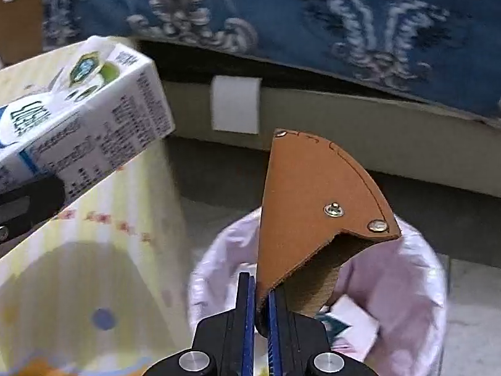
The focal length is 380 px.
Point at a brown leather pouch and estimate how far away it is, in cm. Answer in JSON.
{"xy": [325, 210], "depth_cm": 14.9}
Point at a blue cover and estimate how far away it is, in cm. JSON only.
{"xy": [476, 4], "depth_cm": 37.2}
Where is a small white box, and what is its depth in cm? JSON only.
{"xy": [102, 109], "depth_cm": 14.2}
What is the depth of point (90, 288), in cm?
22.7
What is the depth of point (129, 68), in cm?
14.5
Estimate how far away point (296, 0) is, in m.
0.457
